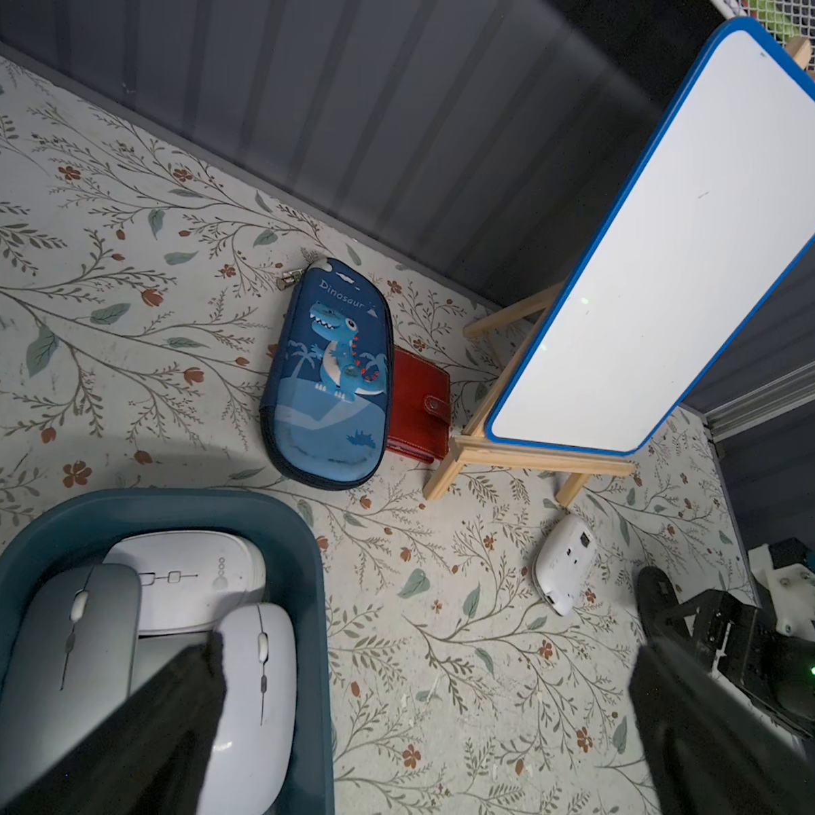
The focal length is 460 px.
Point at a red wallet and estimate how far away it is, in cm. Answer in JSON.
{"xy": [420, 392], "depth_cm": 46.5}
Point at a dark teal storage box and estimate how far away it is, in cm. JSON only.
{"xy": [76, 533], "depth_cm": 26.1}
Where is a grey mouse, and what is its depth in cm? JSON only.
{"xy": [71, 657], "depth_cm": 23.1}
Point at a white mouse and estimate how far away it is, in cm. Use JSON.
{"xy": [569, 550], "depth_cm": 46.9}
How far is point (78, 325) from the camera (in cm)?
34.5
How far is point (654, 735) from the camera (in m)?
0.088
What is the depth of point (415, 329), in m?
0.529
